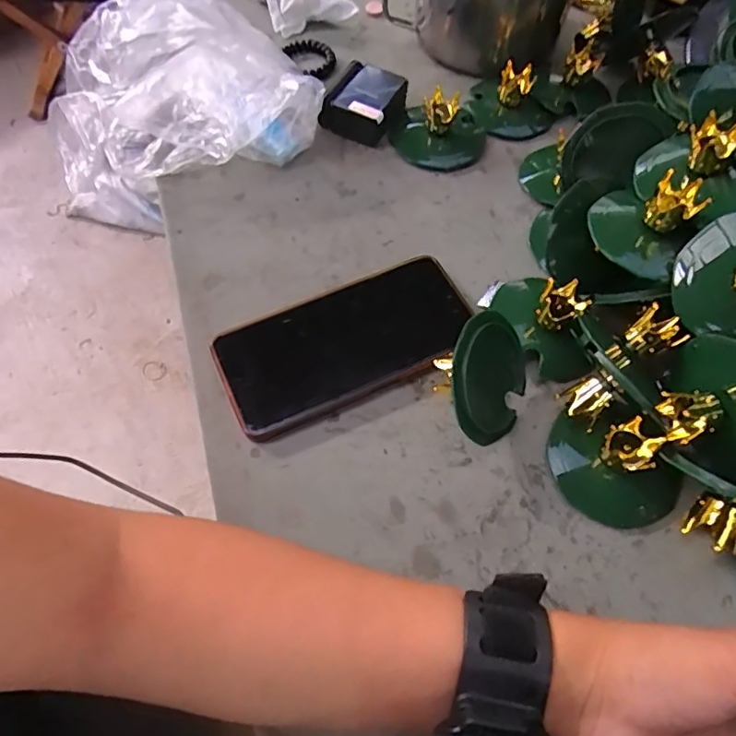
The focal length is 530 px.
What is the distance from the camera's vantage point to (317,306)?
14.09 inches

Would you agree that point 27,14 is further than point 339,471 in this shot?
Yes

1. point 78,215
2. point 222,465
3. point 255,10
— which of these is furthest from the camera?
point 78,215

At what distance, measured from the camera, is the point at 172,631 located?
0.216 m

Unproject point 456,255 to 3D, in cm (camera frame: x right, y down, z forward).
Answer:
(6.4, -8.2, 38.7)

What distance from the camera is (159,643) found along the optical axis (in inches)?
8.49

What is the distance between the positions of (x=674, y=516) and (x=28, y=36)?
6.357 ft

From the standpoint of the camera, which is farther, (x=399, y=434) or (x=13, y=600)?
(x=399, y=434)

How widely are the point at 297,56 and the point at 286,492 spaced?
1.329ft

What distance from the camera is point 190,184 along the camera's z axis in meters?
0.423

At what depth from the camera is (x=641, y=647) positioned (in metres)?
0.212

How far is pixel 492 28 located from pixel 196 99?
10.23 inches

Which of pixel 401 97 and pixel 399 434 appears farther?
pixel 401 97

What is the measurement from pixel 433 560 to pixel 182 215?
0.307 m

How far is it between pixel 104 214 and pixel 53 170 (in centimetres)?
30.6

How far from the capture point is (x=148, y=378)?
3.637 feet

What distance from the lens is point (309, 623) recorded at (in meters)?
0.220

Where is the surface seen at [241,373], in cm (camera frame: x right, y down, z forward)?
(-7.9, 0.3, 33.3)

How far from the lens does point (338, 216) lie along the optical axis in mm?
402

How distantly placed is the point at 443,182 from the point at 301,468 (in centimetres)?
25.3

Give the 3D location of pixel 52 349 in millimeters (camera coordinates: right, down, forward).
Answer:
(-663, -40, 1117)

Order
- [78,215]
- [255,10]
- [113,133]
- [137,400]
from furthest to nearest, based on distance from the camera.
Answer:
1. [78,215]
2. [137,400]
3. [255,10]
4. [113,133]

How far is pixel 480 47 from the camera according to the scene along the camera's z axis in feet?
1.557
